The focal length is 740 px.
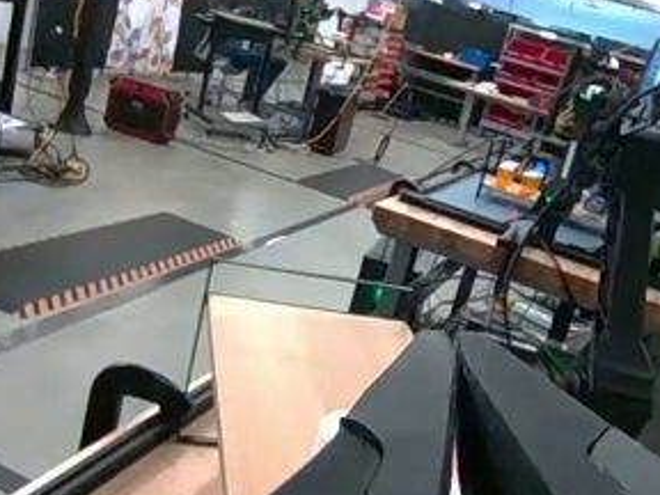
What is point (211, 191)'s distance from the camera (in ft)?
15.08

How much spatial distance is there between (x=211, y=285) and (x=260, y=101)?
123.97 inches

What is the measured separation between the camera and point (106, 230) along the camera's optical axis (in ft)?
11.85

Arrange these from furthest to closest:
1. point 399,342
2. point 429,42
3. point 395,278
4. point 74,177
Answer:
point 429,42, point 74,177, point 395,278, point 399,342

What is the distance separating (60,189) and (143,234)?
679 millimetres

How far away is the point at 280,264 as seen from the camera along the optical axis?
12.111ft

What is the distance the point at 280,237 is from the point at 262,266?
567mm

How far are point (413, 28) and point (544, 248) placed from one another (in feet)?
14.21

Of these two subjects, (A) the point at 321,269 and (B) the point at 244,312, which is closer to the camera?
(B) the point at 244,312

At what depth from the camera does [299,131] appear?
6.03 metres

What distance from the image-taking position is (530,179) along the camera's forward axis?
222.4cm

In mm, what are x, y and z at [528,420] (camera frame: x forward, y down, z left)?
(75, 18, -20)

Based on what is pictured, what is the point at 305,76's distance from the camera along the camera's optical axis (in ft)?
20.20

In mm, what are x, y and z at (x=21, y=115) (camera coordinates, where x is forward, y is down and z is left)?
(4746, -816, 1891)

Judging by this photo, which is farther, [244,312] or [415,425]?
[244,312]

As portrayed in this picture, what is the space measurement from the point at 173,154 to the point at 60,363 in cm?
298.5

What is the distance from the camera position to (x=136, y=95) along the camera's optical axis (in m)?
5.38

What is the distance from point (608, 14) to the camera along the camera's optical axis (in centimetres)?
520.9

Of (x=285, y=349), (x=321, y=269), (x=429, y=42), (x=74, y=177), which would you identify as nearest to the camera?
(x=285, y=349)

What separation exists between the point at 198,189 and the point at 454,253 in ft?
10.03

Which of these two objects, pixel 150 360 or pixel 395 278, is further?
pixel 150 360

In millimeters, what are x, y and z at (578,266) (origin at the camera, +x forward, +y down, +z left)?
(1660, 45, -571)

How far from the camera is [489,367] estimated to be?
90mm
